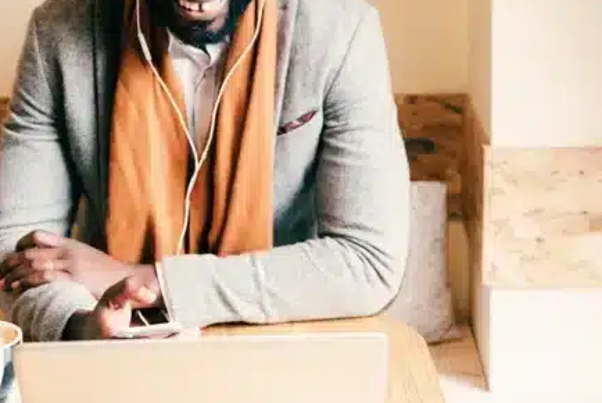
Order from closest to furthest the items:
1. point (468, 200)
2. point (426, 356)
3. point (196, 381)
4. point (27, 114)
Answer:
point (196, 381) < point (426, 356) < point (27, 114) < point (468, 200)

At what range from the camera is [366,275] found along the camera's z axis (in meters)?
1.98

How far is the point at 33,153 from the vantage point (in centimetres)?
210

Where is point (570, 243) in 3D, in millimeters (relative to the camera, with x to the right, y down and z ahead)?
(473, 74, 2359)

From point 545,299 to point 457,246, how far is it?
377mm

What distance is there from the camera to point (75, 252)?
6.39ft

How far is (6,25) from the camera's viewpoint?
2.66 m

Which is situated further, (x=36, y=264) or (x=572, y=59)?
(x=572, y=59)

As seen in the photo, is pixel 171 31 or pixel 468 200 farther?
pixel 468 200

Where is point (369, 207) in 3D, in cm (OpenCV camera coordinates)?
(10, 1, 205)

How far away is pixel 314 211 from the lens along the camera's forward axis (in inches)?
87.5

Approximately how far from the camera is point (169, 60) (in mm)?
2088

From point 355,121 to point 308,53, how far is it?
130 millimetres

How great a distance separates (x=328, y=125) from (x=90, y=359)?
858mm

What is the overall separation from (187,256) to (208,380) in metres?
0.53

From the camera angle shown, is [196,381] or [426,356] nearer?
[196,381]

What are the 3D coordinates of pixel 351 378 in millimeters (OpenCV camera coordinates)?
(51, 179, 1373)

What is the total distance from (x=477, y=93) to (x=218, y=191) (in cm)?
66

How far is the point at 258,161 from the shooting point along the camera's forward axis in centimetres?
208

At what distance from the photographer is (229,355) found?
1351 mm

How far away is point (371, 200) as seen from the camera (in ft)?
6.74

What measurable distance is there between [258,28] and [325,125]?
0.19 m

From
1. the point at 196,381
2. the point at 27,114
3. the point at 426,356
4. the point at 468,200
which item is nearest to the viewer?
the point at 196,381
